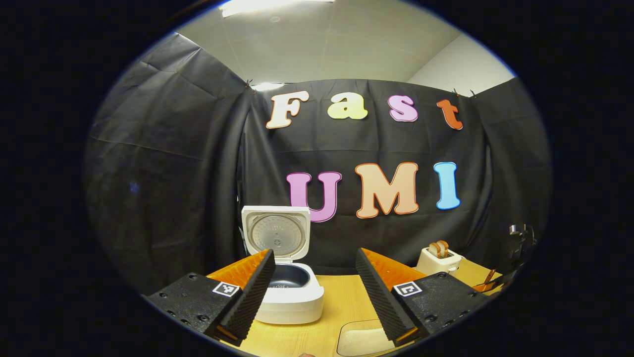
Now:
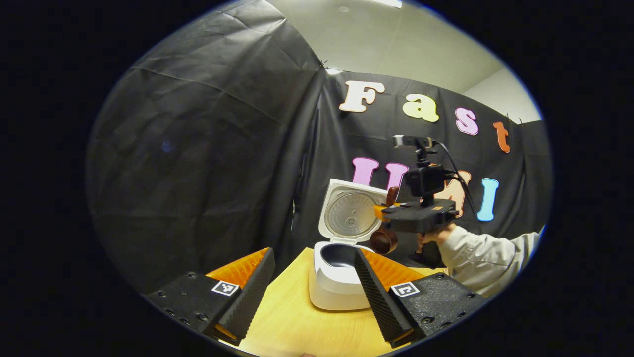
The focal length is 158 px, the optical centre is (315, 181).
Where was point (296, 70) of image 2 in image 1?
[211, 100]
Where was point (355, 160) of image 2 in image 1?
[289, 177]
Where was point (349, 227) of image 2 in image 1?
[278, 248]
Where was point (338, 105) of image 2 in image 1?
[265, 124]
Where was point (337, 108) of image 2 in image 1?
[265, 127]
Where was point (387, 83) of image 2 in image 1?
[311, 89]
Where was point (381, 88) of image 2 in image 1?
[305, 96]
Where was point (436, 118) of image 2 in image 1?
[364, 113]
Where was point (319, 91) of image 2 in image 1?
[246, 114]
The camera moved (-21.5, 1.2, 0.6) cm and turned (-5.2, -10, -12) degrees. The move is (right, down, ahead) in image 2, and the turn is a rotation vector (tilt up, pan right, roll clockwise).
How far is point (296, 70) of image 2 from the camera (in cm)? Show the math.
Same point in image 1: (211, 100)
Lens distortion: too large to triangulate
Estimated depth ≈ 59.7 cm
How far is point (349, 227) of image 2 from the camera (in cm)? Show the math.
Same point in image 1: (278, 248)
Lens distortion: too large to triangulate
Estimated depth ≈ 56.5 cm
